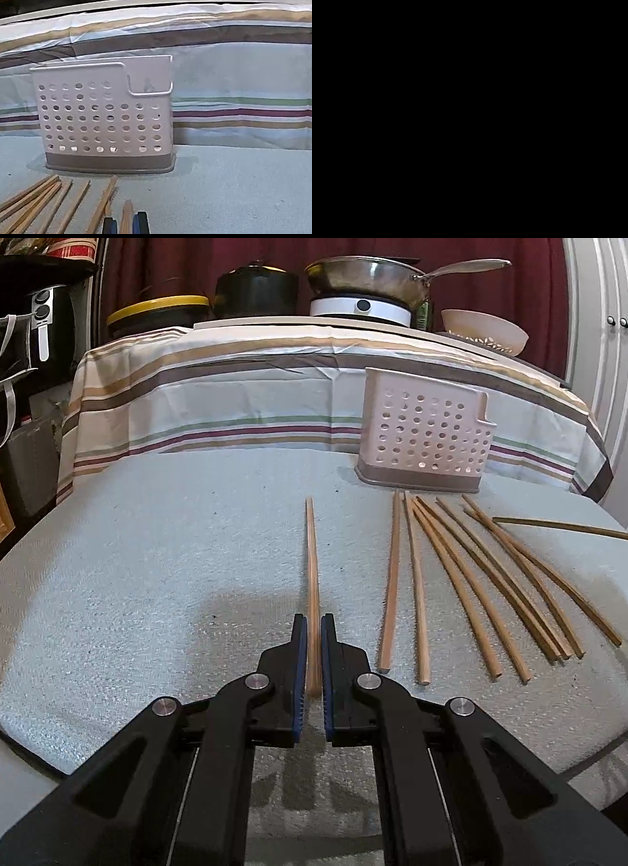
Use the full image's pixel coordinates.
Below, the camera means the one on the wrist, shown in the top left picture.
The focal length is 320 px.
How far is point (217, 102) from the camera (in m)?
0.538
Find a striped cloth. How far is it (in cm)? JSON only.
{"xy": [224, 57], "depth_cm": 50.6}
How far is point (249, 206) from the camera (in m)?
0.313
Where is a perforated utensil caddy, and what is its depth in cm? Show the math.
Pixel: (105, 121)
Edges: (39, 118), (172, 113)
Size in pixels = √((172 - 39)² + (118 - 113)²) = 133 px
True size ≈ 17.9 cm
Depth = focal length × true size / size in pixels = 320 × 17.9 / 133 = 43.1 cm
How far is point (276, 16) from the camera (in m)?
0.453
